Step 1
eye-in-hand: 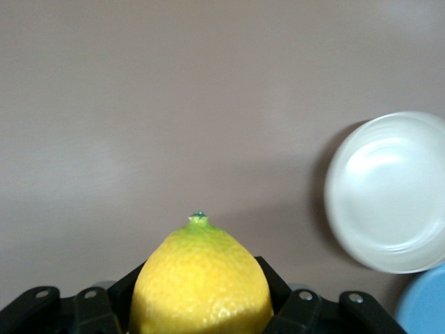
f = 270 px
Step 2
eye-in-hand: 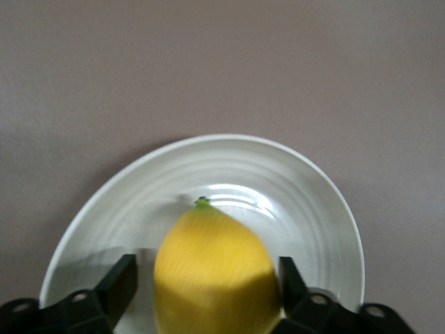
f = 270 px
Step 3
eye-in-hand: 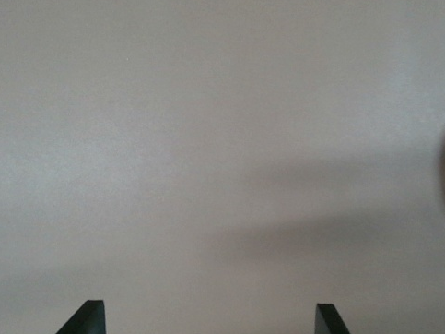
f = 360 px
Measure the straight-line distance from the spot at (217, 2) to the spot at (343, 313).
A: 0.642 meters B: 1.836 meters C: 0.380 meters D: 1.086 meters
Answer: C
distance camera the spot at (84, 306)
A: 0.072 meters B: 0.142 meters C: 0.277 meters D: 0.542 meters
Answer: B
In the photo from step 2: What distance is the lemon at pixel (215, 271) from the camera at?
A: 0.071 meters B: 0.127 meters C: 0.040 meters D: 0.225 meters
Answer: B
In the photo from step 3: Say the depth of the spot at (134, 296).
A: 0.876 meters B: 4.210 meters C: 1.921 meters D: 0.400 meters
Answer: D
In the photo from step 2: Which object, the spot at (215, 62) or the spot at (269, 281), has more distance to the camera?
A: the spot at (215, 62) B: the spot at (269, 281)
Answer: A
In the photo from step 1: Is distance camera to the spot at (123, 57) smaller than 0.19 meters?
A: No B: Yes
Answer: A
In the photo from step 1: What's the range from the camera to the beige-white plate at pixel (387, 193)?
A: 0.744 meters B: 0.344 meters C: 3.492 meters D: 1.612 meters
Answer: B
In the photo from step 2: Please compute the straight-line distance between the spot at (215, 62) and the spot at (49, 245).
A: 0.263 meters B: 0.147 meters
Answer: B
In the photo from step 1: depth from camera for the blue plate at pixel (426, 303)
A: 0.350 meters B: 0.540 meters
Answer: A
